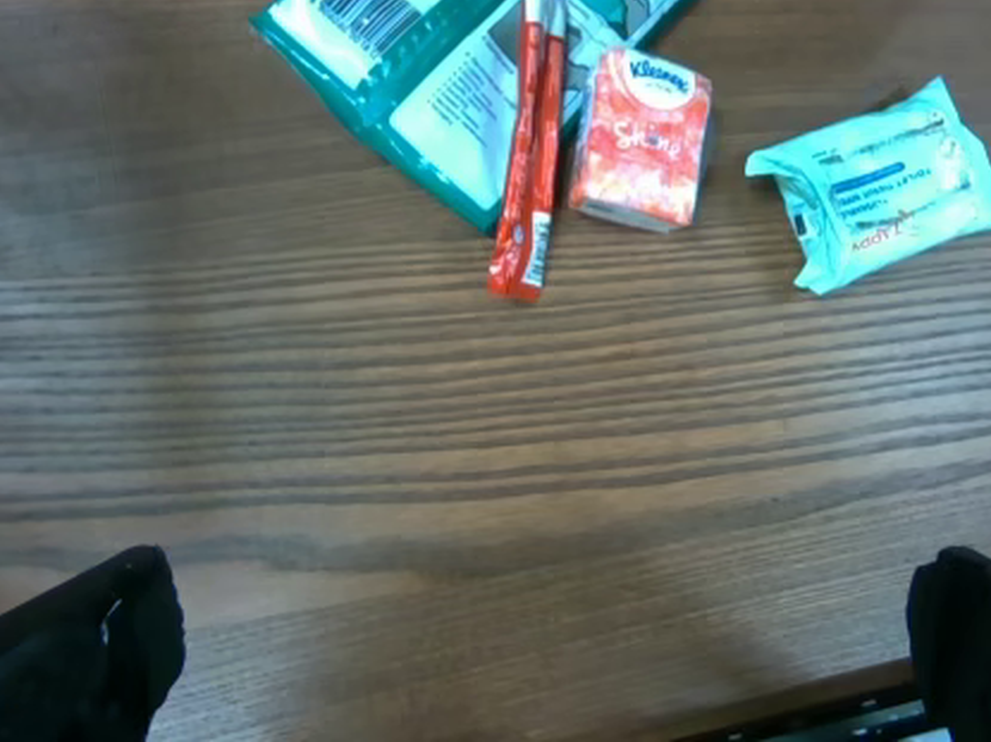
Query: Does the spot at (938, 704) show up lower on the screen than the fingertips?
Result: Yes.
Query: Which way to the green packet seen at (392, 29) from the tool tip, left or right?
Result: Left.
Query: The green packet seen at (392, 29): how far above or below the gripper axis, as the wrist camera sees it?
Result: 3.4cm up.
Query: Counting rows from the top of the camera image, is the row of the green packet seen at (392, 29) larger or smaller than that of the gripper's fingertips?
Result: Smaller.
